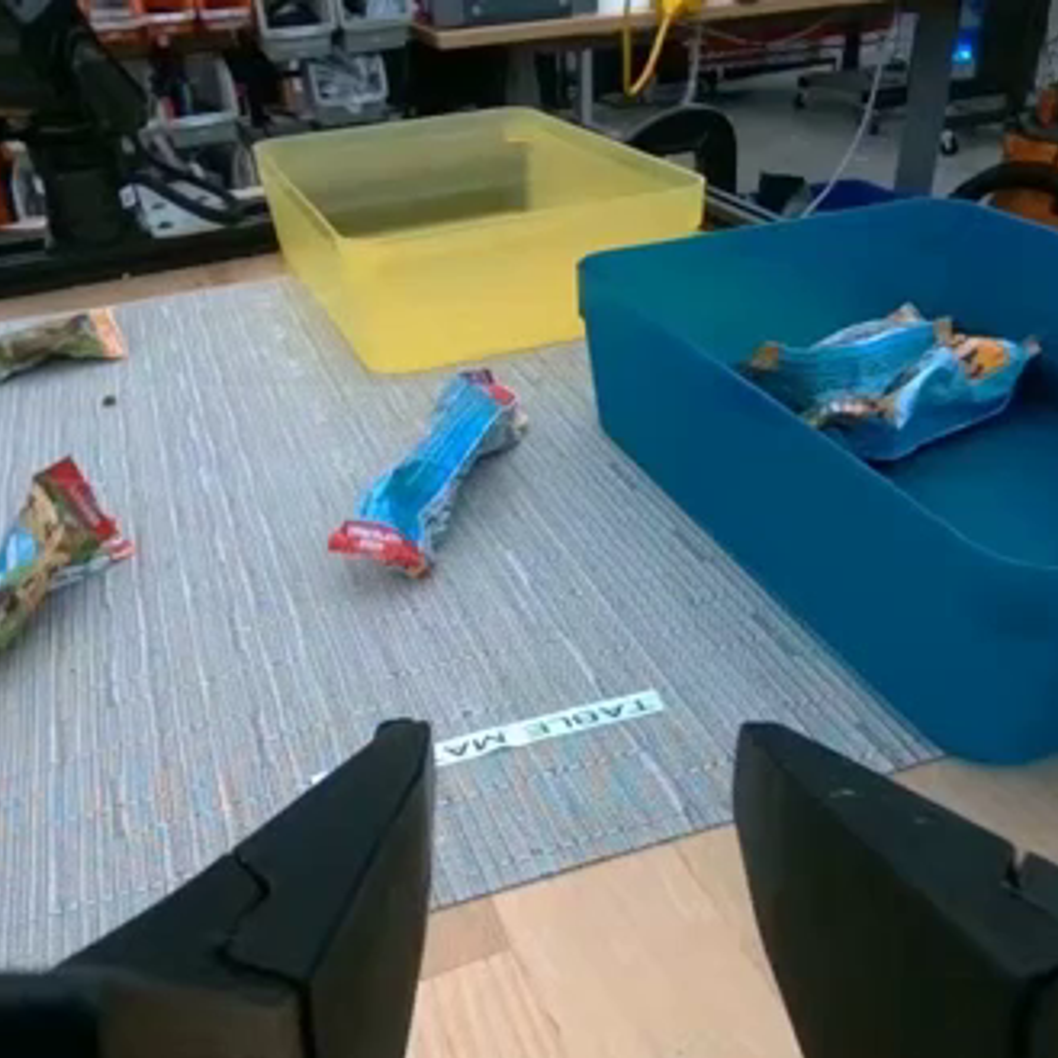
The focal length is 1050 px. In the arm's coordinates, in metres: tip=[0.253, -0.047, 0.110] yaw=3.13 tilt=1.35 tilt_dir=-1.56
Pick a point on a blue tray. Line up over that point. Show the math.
Blue tray: at (1037, 574)
Where the gripper would land: below the image
Offset right in the image: about 0.105 m
Offset up in the image: about 0.111 m
Image right, in the arm's axes = (cos(yaw), sin(yaw)) = (cos(3.13), sin(3.13)) = (-1.000, 0.012)
Image up, in the arm's axes = (-sin(yaw), cos(yaw)) = (-0.012, -1.000)
Move = offset right * image right + offset up * image up = 0.105 * (-1.000, 0.012) + 0.111 * (-0.012, -1.000) = (-0.106, -0.110) m
Target = tip + move = (0.253, -0.047) + (-0.106, -0.110) = (0.147, -0.157) m
Length of the move = sqrt((-0.106)^2 + (-0.110)^2) = 0.153 m
Already lined up (within 0.02 m)? 0.153 >= 0.02, so no
